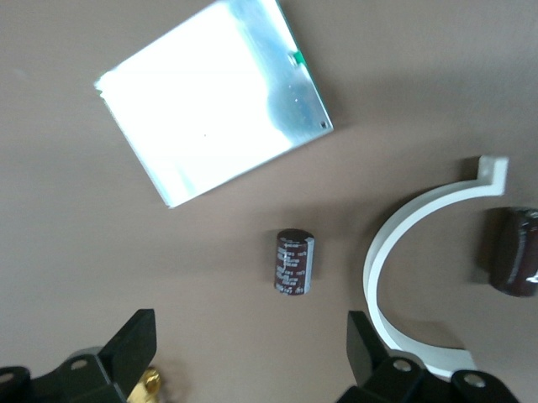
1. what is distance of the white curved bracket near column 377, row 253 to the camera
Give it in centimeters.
Depth: 24.4 cm.
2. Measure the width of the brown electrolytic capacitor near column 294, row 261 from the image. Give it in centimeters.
Somewhere near 2.8 cm.
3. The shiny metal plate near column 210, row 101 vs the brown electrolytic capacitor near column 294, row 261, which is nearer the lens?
The shiny metal plate is closest.
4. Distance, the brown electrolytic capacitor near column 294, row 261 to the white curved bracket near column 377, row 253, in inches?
The distance is about 2.5 in.
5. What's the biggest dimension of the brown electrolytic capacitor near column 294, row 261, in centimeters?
Around 5.3 cm, longest side.
